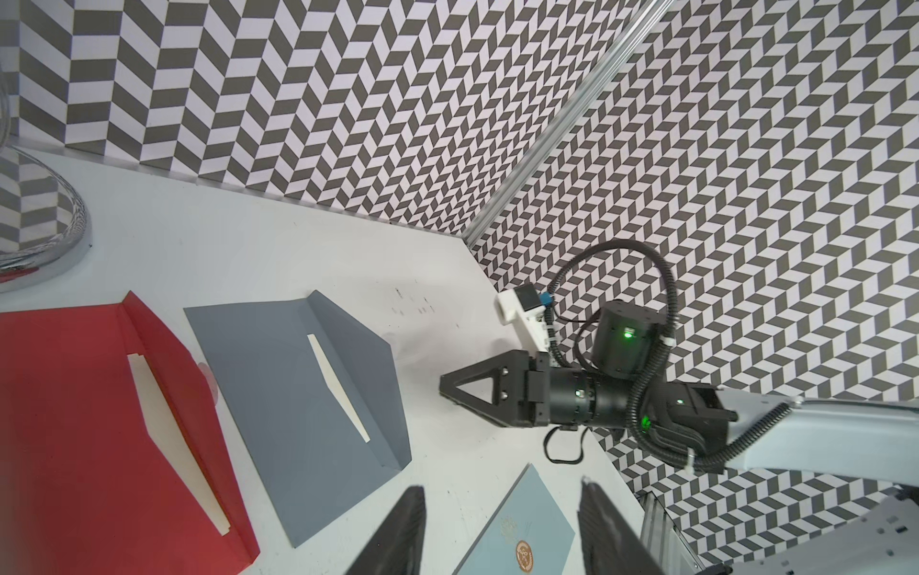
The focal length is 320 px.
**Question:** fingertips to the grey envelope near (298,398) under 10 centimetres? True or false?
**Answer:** false

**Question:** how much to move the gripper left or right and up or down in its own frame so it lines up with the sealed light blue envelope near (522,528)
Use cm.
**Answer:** 4.4 centimetres right and 33.0 centimetres down

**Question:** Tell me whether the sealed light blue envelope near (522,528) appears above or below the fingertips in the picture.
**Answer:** below

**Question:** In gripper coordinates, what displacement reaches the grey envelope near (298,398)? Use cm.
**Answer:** 18.9 centimetres left, 13.3 centimetres down and 18.6 centimetres forward

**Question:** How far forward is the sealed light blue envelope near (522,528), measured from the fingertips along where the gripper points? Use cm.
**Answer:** 18.4 centimetres

